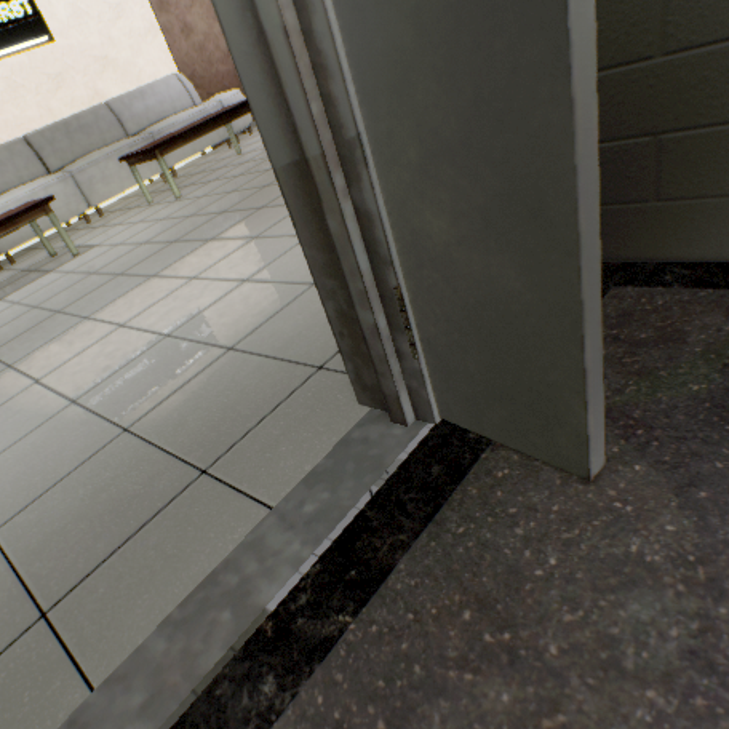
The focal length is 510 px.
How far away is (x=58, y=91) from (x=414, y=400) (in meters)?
7.56

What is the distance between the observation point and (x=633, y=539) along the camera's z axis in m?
0.87

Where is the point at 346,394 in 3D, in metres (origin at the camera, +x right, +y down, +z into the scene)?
(-0.06, 0.09, 1.47)

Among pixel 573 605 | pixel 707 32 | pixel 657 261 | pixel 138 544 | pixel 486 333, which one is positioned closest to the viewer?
pixel 573 605

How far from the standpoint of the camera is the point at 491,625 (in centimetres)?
80

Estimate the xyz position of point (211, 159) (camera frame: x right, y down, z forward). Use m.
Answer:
(-2.19, -2.85, 7.32)

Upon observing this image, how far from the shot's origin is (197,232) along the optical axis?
3.81 meters

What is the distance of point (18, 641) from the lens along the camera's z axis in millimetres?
1010

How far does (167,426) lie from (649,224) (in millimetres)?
1531

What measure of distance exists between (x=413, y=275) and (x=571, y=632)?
67 centimetres

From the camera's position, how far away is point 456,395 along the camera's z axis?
3.77 ft

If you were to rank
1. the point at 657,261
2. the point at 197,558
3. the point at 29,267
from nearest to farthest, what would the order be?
1. the point at 197,558
2. the point at 657,261
3. the point at 29,267

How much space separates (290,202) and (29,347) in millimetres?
2459

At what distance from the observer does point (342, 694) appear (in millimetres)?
761

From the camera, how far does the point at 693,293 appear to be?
1.40 m

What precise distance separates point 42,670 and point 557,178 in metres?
1.27

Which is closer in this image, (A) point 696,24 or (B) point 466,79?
(B) point 466,79

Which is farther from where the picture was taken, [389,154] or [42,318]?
[42,318]

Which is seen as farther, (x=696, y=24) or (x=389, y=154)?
(x=696, y=24)

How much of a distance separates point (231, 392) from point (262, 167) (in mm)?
4167

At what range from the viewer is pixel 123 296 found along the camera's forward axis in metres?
3.03

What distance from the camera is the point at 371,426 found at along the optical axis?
4.31ft

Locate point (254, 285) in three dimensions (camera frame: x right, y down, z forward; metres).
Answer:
(-0.54, -0.37, 2.46)
